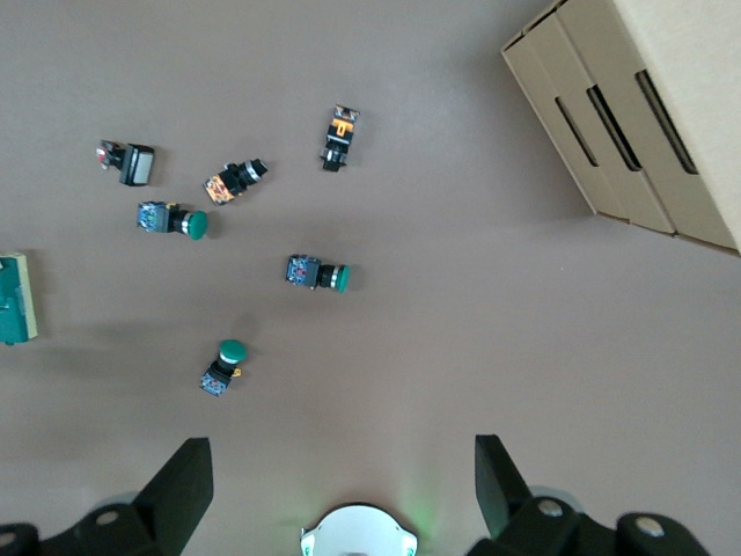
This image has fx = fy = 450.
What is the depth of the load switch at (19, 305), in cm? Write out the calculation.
Physical size ≈ 12.4 cm
Opposite edges: (19, 254), (19, 343)
Size in the image = 343 − 254 = 89 px
Distance from the camera = focal length × physical size / size in the image = 450 × 12.4 / 89 = 62.7 cm
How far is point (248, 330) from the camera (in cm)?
63.7
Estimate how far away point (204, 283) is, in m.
0.619
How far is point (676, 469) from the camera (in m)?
0.694
